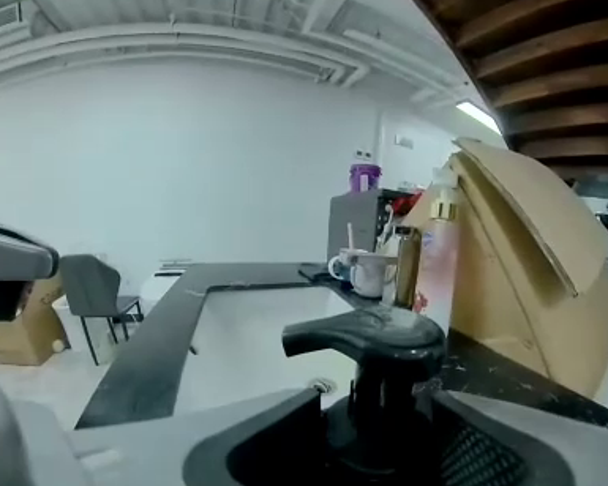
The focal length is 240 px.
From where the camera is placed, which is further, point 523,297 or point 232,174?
point 232,174

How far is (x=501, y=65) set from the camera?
108.4cm

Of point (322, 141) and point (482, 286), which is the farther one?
point (322, 141)

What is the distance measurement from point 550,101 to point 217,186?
9.341 feet

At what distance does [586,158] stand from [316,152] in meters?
2.490

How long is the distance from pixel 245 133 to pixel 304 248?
4.233ft

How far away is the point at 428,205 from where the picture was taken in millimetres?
378

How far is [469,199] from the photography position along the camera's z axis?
0.919ft

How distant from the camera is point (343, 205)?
1125 mm

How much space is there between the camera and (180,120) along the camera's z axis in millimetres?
2227

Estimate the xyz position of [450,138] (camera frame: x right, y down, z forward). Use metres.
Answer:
(1.903, -1.529, 2.772)

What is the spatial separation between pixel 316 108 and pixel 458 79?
1.512 m

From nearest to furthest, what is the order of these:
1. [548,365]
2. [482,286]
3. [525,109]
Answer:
[548,365]
[482,286]
[525,109]

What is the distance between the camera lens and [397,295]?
1.400 ft

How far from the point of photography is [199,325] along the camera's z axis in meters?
0.390

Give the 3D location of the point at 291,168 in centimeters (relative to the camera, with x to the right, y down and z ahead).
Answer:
(-14.4, -75.8, 247.8)

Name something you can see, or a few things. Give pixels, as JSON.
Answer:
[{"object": "black pump bottle", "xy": [360, 412]}]

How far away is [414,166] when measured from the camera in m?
2.721
